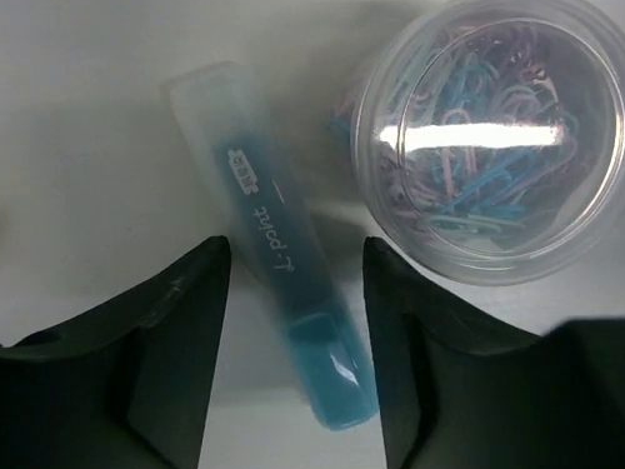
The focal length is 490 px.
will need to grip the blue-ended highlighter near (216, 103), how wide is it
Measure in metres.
0.022
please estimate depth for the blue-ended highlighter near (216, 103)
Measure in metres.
0.134
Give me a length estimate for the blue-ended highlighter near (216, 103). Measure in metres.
0.118
